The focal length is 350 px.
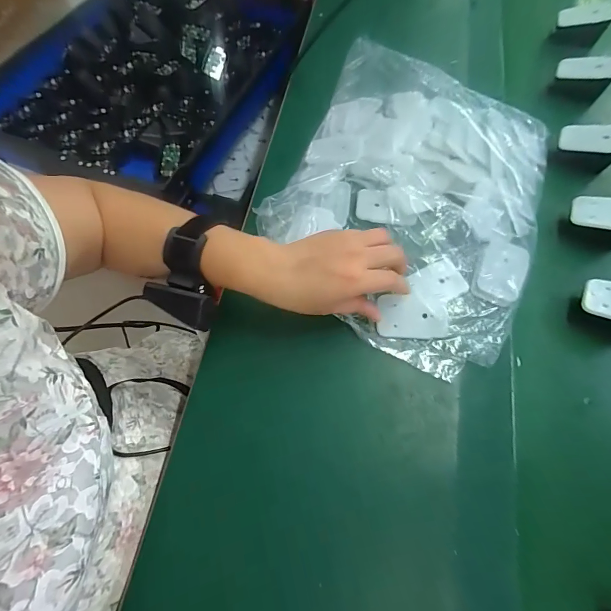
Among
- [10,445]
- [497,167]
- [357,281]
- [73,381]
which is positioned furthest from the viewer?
[497,167]

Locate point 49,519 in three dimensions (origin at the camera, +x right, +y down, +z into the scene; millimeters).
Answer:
(-137, 114, 189)

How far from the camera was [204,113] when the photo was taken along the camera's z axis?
0.676 m

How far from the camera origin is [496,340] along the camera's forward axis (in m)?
0.336

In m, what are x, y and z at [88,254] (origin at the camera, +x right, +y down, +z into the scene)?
(-0.181, -0.042, 0.294)

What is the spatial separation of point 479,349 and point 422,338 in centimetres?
5.3

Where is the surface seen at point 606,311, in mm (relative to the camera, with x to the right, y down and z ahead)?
(285, 6, 334)

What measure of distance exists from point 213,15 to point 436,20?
488mm

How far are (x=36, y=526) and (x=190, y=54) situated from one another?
839mm

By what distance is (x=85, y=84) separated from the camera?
0.681 meters

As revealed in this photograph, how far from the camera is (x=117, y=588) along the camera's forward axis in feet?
0.940

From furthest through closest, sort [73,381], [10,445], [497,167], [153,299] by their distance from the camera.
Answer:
1. [497,167]
2. [153,299]
3. [73,381]
4. [10,445]

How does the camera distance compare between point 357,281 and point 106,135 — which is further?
point 106,135

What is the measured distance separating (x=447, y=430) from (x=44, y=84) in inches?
35.52

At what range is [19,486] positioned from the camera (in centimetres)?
17.7

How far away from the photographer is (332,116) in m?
0.457

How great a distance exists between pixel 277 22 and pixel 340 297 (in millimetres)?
773

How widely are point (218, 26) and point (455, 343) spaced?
82.5 centimetres

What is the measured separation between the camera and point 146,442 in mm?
339

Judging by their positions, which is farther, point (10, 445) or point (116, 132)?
point (116, 132)

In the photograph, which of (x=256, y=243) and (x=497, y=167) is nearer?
(x=256, y=243)

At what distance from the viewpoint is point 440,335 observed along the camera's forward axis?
1.133 feet

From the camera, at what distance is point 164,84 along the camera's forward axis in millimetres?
696
